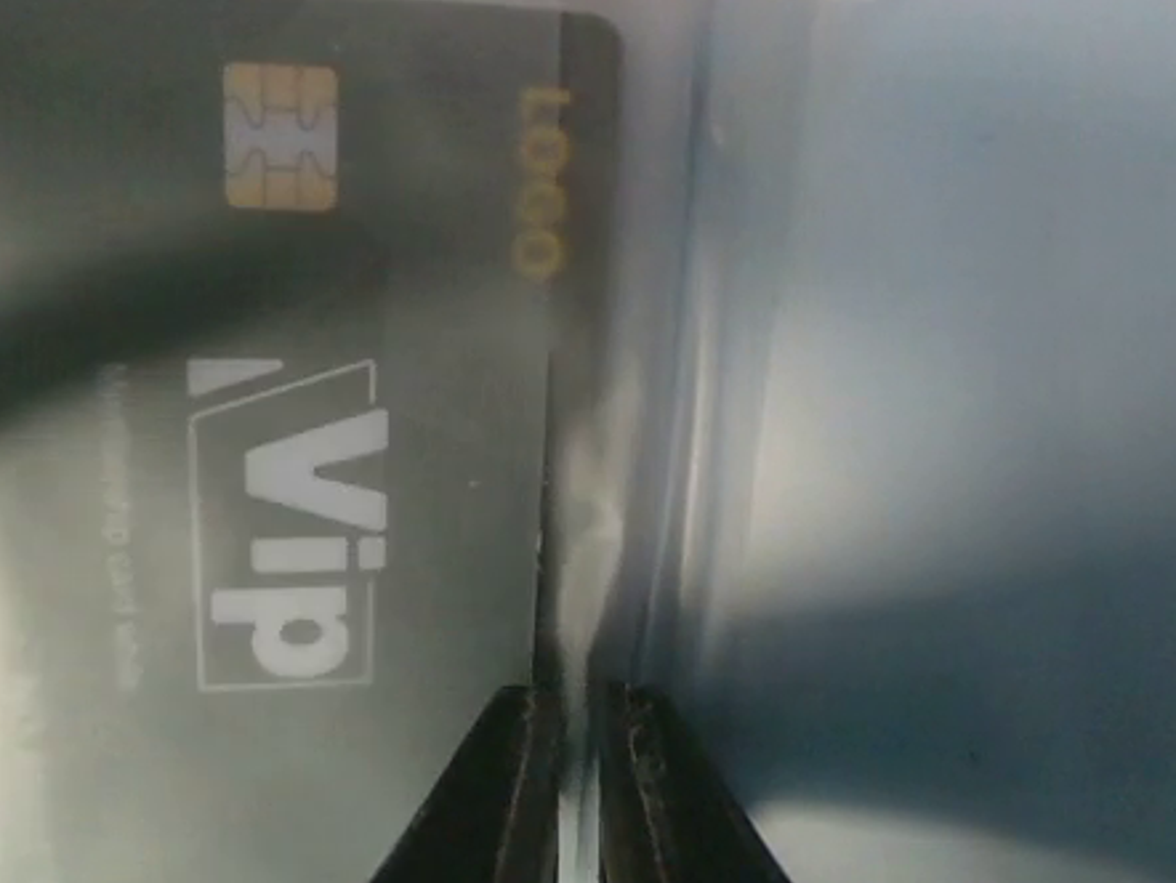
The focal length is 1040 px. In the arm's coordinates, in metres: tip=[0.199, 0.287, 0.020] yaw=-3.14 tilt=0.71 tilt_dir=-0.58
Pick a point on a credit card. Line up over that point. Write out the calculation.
Credit card: at (251, 456)
Spot straight below the gripper: (581, 749)
Offset right in the image ~ -0.019 m
Offset up in the image ~ 0.028 m
Image right, in the arm's axes = (cos(yaw), sin(yaw)) = (cos(-3.14), sin(-3.14)) = (-1.000, -0.002)
Image up, in the arm's axes = (-sin(yaw), cos(yaw)) = (0.002, -1.000)
Move = offset right * image right + offset up * image up = -0.019 * (-1.000, -0.002) + 0.028 * (0.002, -1.000) = (0.019, -0.028) m
New position = tip + move = (0.199, 0.287) + (0.019, -0.028) = (0.218, 0.259) m
Length of the move = sqrt(0.019**2 + (-0.028)**2) = 0.034 m
Lined up already (within 0.02 m)? 0.034 >= 0.02, so no
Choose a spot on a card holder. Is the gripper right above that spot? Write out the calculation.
Card holder: at (1049, 402)
Spot straight below the gripper: (581, 749)
Offset right in the image ~ 0.038 m
Offset up in the image ~ 0.034 m
Image right, in the arm's axes = (cos(yaw), sin(yaw)) = (cos(-3.14), sin(-3.14)) = (-1.000, -0.002)
Image up, in the arm's axes = (-sin(yaw), cos(yaw)) = (0.002, -1.000)
Move = offset right * image right + offset up * image up = 0.038 * (-1.000, -0.002) + 0.034 * (0.002, -1.000) = (-0.038, -0.034) m
New position = tip + move = (0.199, 0.287) + (-0.038, -0.034) = (0.161, 0.253) m
Length of the move = sqrt((-0.038)**2 + (-0.034)**2) = 0.051 m
Lined up (within 0.02 m)? 0.051 >= 0.02, so no
